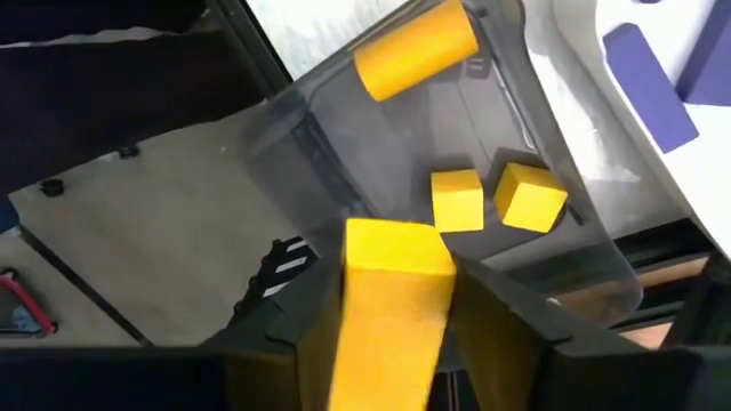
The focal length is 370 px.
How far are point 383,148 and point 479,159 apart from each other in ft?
0.207

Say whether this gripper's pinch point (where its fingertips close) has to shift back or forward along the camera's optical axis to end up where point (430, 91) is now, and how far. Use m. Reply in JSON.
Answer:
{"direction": "forward", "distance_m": 0.115}

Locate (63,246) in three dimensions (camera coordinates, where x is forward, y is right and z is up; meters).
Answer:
(1.432, -1.187, -0.156)

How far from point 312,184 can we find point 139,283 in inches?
60.34

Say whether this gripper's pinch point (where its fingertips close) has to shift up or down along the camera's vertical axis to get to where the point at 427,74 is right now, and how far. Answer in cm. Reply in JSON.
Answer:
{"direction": "up", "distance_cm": 8.8}

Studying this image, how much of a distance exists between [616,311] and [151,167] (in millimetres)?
1313

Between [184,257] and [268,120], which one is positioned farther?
[184,257]

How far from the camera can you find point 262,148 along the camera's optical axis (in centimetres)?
22.3

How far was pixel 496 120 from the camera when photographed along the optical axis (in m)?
0.227

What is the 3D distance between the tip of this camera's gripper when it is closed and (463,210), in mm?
124

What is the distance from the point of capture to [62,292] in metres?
1.557

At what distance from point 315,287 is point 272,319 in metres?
0.016

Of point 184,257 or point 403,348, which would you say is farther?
point 184,257

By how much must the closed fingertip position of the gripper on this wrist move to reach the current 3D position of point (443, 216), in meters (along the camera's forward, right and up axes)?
(0.117, 0.037, 0.012)

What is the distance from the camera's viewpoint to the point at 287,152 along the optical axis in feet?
0.791

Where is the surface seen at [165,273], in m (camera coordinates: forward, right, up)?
(1.425, -0.781, -0.261)

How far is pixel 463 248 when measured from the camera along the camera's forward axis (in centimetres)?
27.6

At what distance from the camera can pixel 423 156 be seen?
24.5 cm

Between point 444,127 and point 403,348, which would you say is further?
point 444,127

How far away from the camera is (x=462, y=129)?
9.16 inches

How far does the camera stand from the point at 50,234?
55.50 inches

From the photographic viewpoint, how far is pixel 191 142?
112.9cm

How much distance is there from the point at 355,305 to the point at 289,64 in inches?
7.09

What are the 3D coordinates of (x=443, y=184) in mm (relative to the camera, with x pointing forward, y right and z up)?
(228, 48, 13)

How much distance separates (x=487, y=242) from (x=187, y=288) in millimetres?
1446

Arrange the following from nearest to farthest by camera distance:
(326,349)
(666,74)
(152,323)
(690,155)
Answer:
1. (326,349)
2. (666,74)
3. (690,155)
4. (152,323)

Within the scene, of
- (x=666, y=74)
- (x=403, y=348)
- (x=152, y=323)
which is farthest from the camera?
(x=152, y=323)
